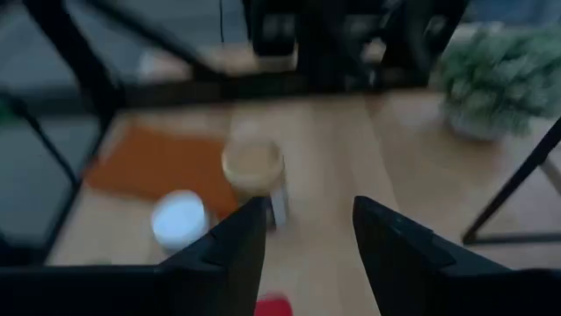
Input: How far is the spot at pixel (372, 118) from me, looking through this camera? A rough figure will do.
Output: 45 centimetres.
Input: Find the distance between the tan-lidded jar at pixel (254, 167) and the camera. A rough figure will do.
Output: 27 centimetres.
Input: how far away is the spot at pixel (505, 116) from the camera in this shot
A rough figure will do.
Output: 34 centimetres.
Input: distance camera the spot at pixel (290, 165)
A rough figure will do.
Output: 41 centimetres.
